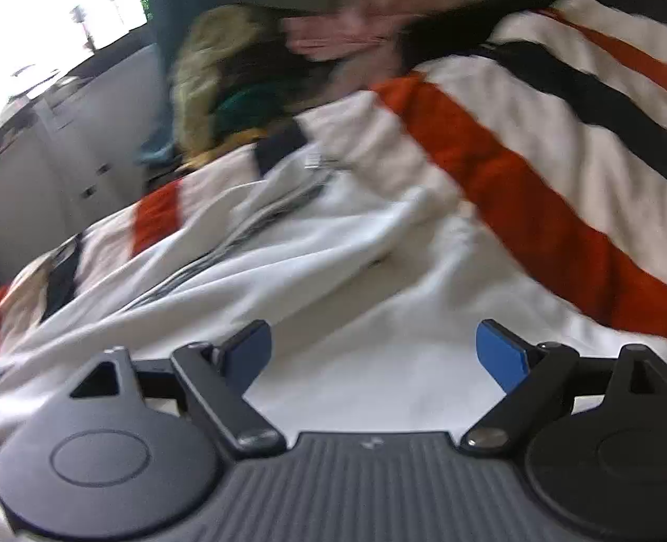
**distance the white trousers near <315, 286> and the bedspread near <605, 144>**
The distance is about 0.347 m.

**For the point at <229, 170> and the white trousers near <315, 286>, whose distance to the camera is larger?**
The point at <229, 170> sits farther back.

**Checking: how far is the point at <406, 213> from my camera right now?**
0.340 m or so.

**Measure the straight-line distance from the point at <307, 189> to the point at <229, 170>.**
0.171 m or so.

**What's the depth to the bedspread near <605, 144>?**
Its depth is about 0.342 m.

